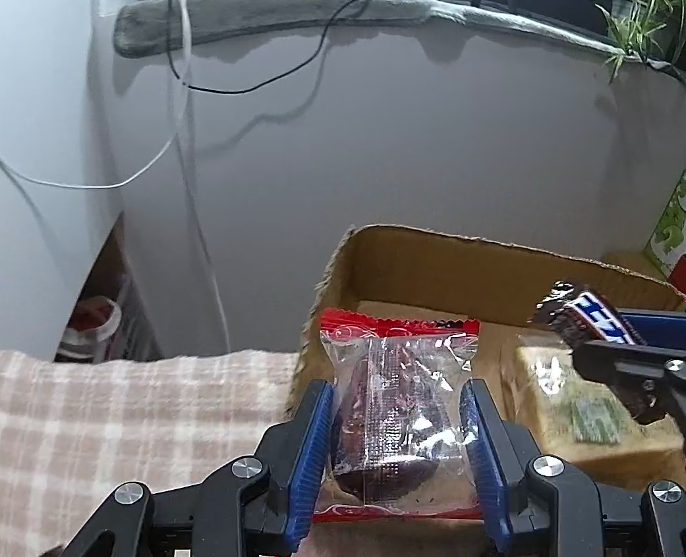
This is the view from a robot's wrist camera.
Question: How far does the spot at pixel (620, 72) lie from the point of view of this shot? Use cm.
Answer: 50.3 centimetres

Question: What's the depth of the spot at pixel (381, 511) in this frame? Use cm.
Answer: 9.6 centimetres

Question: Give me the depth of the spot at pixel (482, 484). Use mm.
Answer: 81 millimetres

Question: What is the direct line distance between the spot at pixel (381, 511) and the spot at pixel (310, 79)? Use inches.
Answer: 21.2 inches

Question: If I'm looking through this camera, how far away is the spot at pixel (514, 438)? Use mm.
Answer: 85 millimetres

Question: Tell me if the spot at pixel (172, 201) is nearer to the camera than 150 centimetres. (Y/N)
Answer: Y

